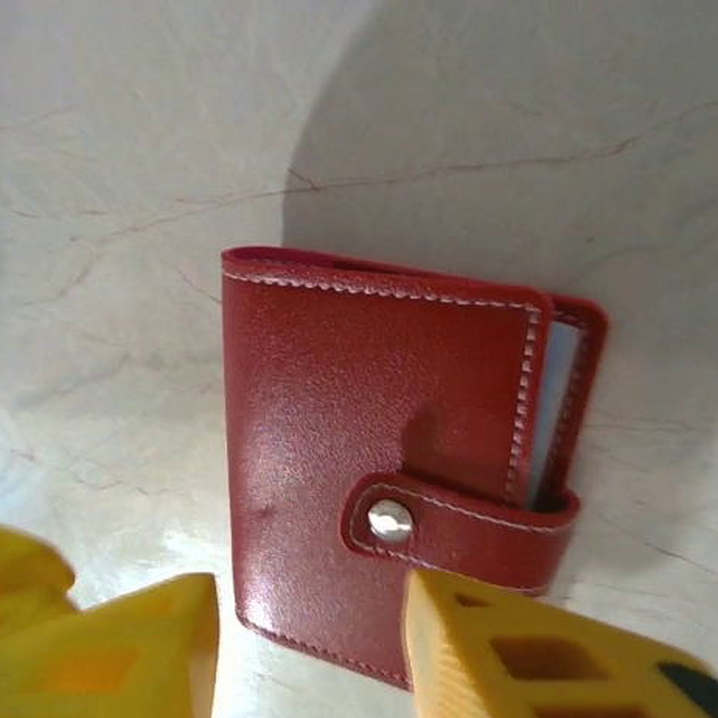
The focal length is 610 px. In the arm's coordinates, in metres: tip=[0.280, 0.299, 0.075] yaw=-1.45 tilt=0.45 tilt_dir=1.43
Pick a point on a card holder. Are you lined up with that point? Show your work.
Card holder: at (390, 389)
Going straight down, the gripper lands at: (393, 482)
Offset right in the picture ≈ -0.002 m
Offset up in the picture ≈ 0.020 m
Picture right, in the arm's axes = (cos(yaw), sin(yaw)) = (cos(-1.45), sin(-1.45)) = (0.121, -0.993)
Picture up, in the arm's axes = (-sin(yaw), cos(yaw)) = (0.993, 0.121)
Move = offset right × picture right + offset up × picture up = -0.002 × (0.121, -0.993) + 0.020 × (0.993, 0.121) = (0.020, 0.004) m
Target = tip + move = (0.280, 0.299) + (0.020, 0.004) = (0.300, 0.303) m
Length of the move = √(0.020² + 0.004²) = 0.02040 m
Lined up (within 0.02 m)? 0.02040 ≥ 0.02, so no
